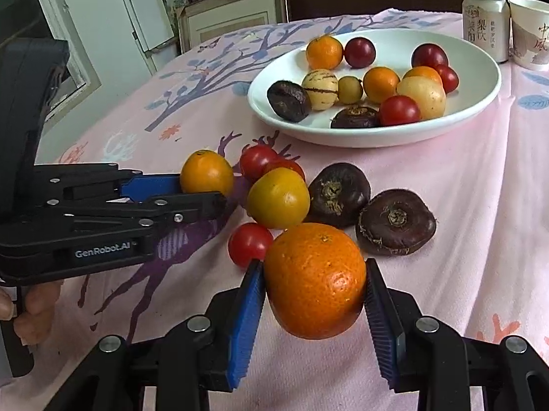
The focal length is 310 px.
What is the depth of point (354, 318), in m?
0.106
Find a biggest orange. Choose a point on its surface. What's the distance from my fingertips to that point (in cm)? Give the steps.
Where the fingertips would meet: pixel (316, 274), depth ~ 12.9 cm
Biggest orange: pixel (313, 267), depth ~ 10.2 cm
Ahead = object depth - fingertip depth = 10.2 - 12.9 = -2.7 cm
Right of the fingertips ~ -0.1 cm
Down from the fingertips ~ -1.0 cm
Straight-line distance = sqrt(ahead**2 + right**2 + down**2) = sqrt((-2.7)**2 + (-0.1)**2 + (-1.0)**2) = 2.9 cm
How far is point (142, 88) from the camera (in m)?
0.533
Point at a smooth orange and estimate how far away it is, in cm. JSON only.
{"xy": [325, 52], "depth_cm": 33.4}
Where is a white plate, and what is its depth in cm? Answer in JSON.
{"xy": [476, 68], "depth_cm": 26.9}
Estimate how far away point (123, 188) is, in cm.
17.7
